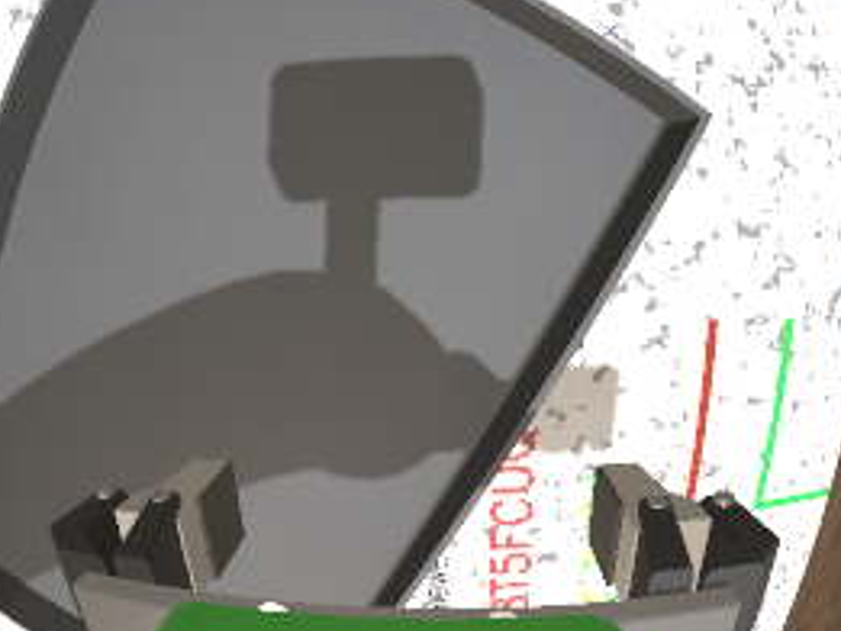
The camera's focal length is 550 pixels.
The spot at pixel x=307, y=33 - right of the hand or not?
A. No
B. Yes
A
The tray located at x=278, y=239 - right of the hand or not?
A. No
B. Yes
A
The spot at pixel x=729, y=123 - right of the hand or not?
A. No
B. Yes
B
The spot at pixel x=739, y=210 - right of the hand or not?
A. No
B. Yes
B
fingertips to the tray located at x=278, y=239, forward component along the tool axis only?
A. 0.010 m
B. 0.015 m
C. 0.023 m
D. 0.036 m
D
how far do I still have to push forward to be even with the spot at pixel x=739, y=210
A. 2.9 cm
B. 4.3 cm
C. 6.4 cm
B
